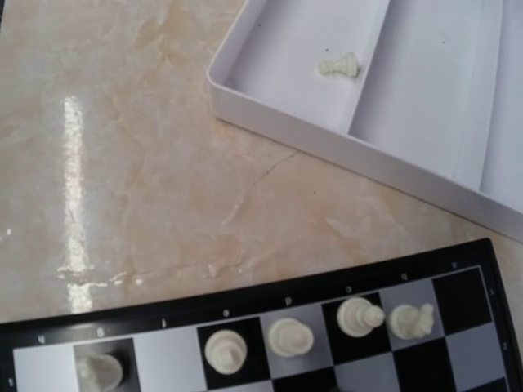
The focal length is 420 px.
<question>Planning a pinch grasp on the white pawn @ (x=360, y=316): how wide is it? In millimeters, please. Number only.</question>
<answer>20</answer>
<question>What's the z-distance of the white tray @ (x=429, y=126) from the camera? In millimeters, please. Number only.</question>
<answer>258</answer>
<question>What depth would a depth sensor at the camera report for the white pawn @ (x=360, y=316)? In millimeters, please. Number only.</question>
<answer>197</answer>
